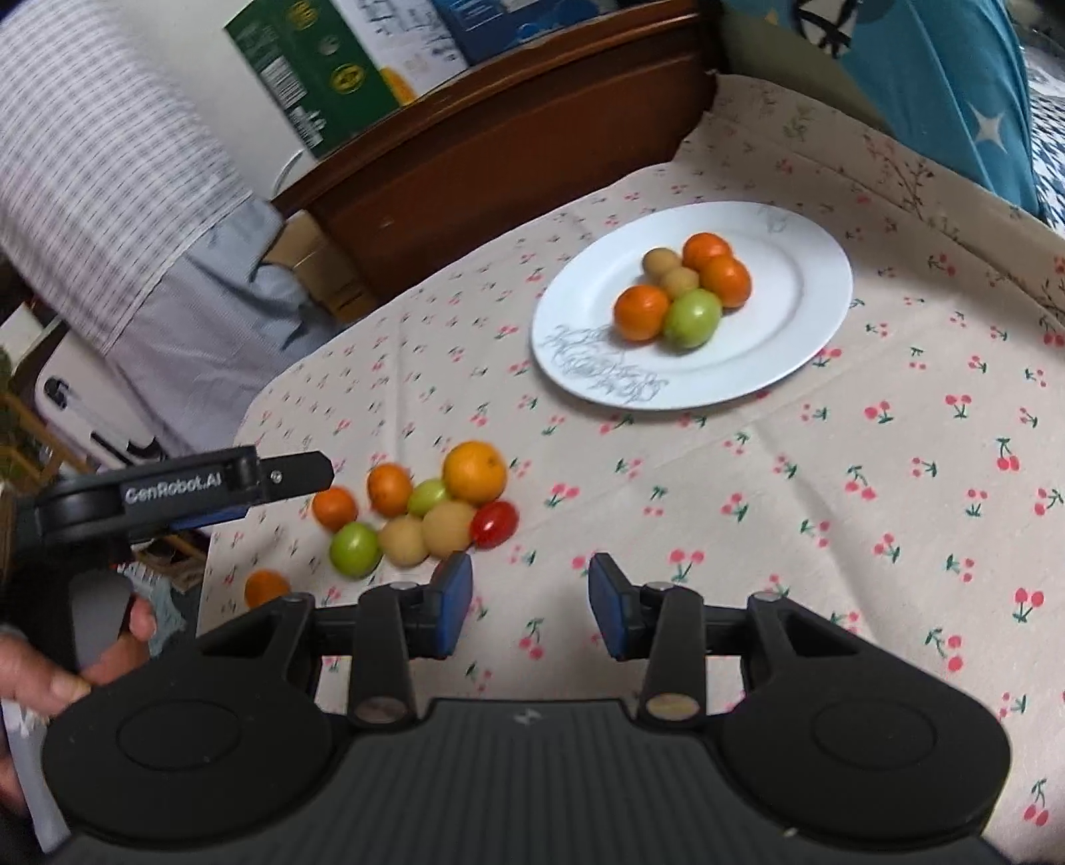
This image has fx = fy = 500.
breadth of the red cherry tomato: 1.0 inches
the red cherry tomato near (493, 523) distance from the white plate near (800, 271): 9.0 inches
